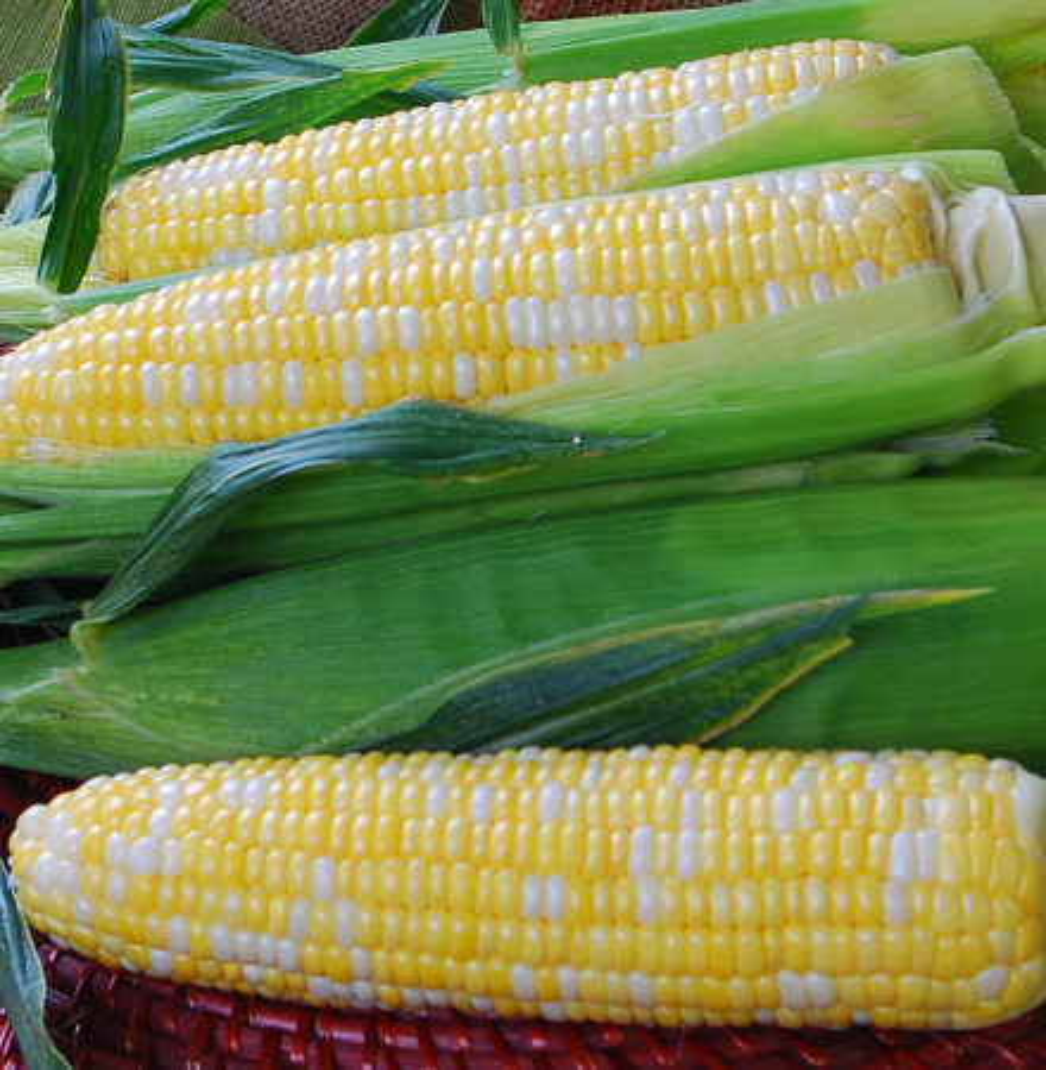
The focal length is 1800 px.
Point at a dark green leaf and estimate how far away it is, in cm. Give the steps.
Position in the image: (654, 678)
Endpoints: (379, 745), (973, 593)
Size in pixels = √((973 − 379)² + (745 − 593)²) = 613 px
Actual size ≈ 10.3 cm
Depth = focal length × actual size ÷ size in pixels = 1800 × 10.3 ÷ 613 = 30.2 cm
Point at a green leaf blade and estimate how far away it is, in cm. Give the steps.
Position in the image: (331, 445)
Endpoints: (93, 602), (640, 441)
Size in pixels = √((640 − 93)² + (602 − 441)²) = 570 px
Actual size ≈ 9.9 cm
Depth = focal length × actual size ÷ size in pixels = 1800 × 9.9 ÷ 570 = 31.3 cm
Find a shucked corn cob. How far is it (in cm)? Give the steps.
Position in the image: (448, 162)
Endpoints: (98, 248), (890, 55)
Size in pixels = √((890 − 98)² + (248 − 55)²) = 815 px
Actual size ≈ 16.4 cm
Depth = focal length × actual size ÷ size in pixels = 1800 × 16.4 ÷ 815 = 36.2 cm
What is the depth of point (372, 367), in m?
0.33
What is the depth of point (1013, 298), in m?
0.31
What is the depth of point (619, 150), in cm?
35.3
